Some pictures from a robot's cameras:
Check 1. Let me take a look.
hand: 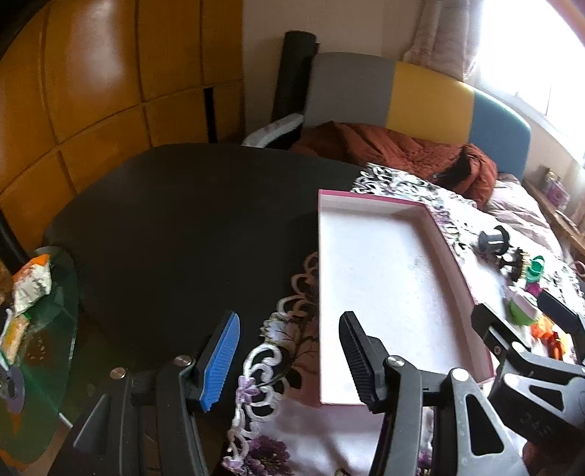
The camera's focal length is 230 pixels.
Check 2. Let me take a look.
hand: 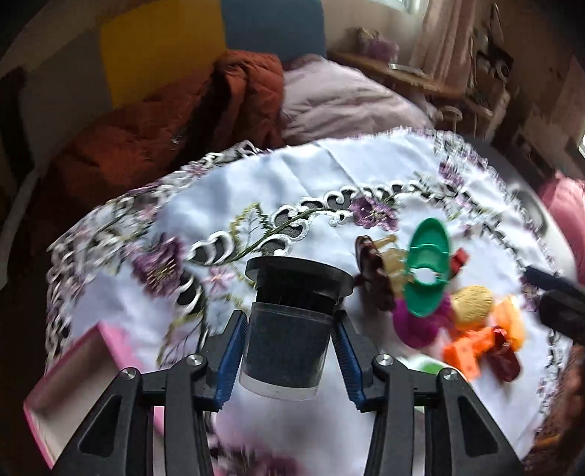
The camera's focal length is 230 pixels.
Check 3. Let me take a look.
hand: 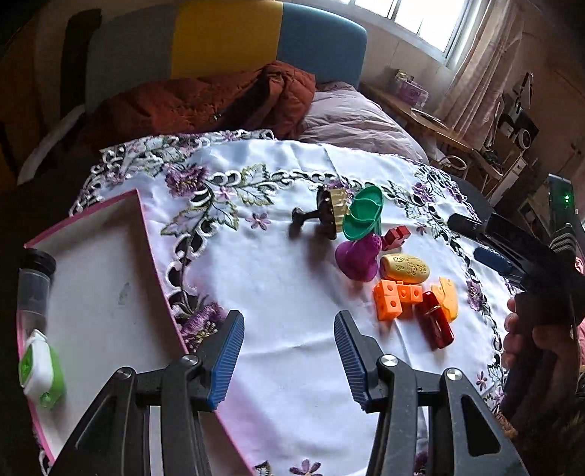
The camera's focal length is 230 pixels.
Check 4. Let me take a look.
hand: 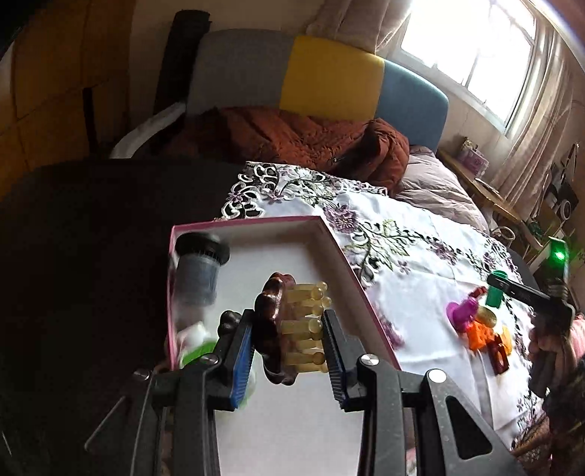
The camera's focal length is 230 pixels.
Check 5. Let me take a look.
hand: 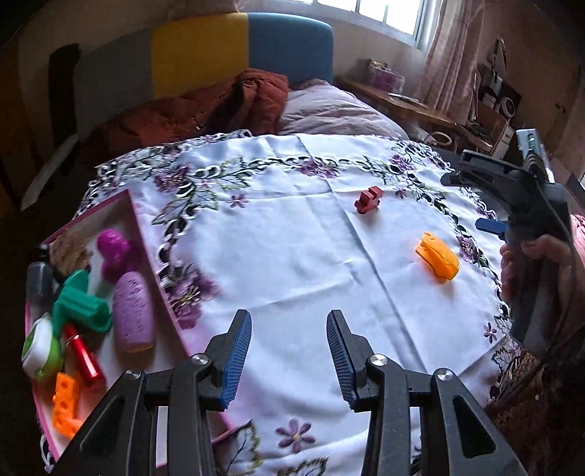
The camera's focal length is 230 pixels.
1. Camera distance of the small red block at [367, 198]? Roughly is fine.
293 mm.
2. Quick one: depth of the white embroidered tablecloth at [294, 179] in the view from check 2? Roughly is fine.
267 mm.
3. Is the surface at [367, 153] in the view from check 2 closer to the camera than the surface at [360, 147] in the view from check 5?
Yes.
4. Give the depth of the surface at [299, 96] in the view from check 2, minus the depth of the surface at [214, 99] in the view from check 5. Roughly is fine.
-110 mm.
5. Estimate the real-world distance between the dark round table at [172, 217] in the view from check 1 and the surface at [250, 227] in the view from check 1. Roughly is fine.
143 mm.
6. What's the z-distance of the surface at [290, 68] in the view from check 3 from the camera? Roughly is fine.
568 mm.
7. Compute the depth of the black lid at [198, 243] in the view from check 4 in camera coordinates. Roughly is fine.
204 mm.
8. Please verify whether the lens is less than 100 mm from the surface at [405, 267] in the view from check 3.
No.
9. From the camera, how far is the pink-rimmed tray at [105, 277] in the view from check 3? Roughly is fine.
176 mm.
